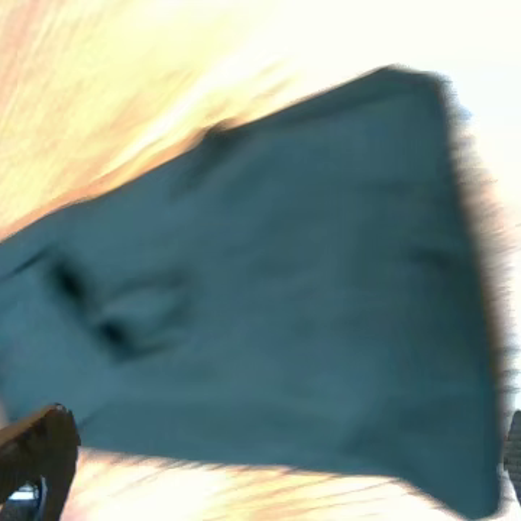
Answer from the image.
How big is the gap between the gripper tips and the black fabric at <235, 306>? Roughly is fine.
~16 centimeters
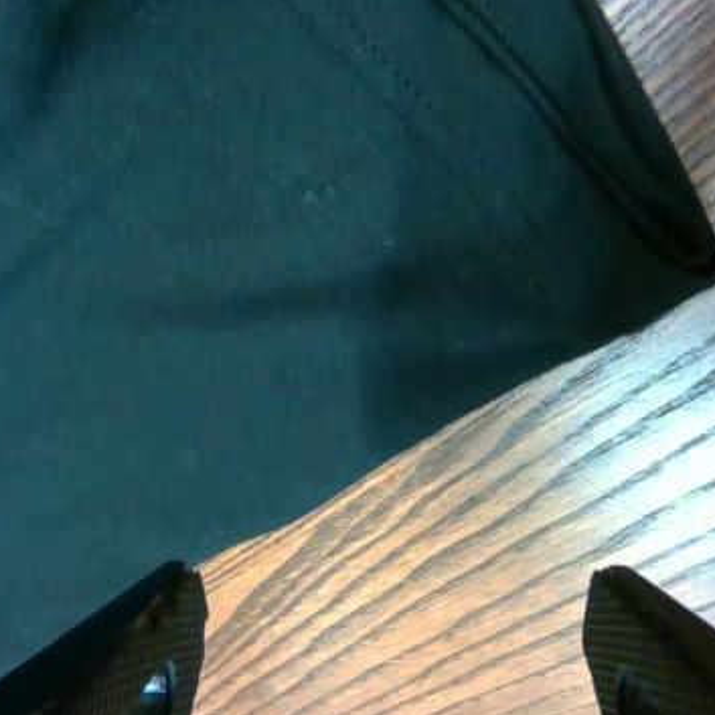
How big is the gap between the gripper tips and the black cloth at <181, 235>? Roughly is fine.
~9 centimeters
